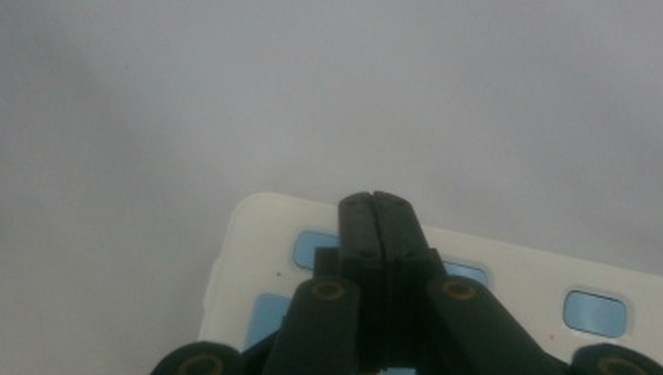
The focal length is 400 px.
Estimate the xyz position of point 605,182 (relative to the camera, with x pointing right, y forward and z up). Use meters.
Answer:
(0.108, 0.155, 0.002)

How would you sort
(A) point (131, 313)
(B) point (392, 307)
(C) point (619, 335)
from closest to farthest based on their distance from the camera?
(B) point (392, 307) < (C) point (619, 335) < (A) point (131, 313)

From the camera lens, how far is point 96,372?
15.1 cm

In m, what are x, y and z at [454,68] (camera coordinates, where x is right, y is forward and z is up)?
(0.051, 0.167, 0.049)

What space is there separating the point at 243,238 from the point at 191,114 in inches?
2.70

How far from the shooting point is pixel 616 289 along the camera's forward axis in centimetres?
11.9

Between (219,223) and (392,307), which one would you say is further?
(219,223)

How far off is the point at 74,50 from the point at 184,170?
76 millimetres

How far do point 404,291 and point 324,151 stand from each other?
0.094 m

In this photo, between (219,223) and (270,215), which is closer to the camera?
(270,215)

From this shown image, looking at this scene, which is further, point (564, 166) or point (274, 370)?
point (564, 166)

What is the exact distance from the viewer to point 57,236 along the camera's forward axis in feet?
0.531

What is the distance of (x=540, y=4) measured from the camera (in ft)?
0.559

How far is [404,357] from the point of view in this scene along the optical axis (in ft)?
0.256

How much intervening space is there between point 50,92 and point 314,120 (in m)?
0.116

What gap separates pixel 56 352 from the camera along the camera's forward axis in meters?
0.153

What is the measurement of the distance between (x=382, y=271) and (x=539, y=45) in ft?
0.460

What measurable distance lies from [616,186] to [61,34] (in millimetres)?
243

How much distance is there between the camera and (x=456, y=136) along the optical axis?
161mm

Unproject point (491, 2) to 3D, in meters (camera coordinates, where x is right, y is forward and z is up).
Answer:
(0.068, 0.172, 0.079)

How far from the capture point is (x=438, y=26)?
0.171m

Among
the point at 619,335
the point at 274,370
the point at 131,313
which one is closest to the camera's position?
the point at 274,370

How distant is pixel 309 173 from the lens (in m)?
0.161
